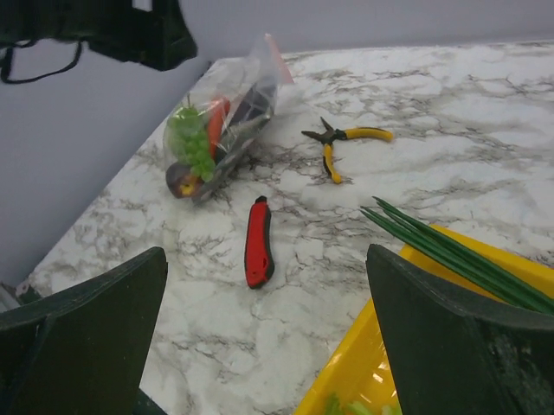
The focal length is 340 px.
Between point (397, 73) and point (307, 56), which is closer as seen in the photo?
point (397, 73)

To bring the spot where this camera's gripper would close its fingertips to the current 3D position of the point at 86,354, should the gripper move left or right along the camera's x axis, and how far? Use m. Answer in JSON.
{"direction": "left", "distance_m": 0.044}

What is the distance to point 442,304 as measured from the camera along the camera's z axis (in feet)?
0.265

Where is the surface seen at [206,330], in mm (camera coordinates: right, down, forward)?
(-96, 160, 445)

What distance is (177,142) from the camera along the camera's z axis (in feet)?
1.806

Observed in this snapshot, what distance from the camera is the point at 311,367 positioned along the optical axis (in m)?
0.368

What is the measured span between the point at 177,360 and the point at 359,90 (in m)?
0.527

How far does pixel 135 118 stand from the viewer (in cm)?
83.6

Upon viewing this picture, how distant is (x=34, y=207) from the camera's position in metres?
0.701

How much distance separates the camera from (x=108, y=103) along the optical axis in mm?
778

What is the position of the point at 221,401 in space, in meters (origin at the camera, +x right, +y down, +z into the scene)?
(-0.066, 0.219, 0.384)

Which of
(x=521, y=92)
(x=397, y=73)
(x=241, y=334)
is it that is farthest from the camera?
(x=397, y=73)

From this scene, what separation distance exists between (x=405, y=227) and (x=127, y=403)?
0.299 m

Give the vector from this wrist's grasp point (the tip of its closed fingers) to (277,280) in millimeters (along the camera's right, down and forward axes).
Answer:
(4, 74, 299)

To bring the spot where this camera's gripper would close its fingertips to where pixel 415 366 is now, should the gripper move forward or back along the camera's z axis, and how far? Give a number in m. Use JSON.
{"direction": "back", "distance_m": 0.053}

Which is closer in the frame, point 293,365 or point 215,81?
point 293,365

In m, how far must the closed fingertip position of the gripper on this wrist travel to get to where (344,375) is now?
0.221

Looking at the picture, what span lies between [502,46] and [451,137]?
0.211 meters

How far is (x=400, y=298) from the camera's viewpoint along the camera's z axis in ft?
0.349

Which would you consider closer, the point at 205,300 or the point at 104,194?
the point at 205,300

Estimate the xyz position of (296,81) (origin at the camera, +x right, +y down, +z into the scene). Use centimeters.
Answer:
(3.6, -26.7, 70.9)

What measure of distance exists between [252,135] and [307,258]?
0.815 ft

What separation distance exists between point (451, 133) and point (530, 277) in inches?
9.97

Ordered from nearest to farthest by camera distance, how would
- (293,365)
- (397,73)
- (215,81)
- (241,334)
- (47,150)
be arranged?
1. (293,365)
2. (241,334)
3. (397,73)
4. (47,150)
5. (215,81)

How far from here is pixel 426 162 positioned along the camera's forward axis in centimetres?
46.7

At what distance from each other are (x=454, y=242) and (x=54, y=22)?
38.5cm

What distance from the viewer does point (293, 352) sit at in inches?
15.17
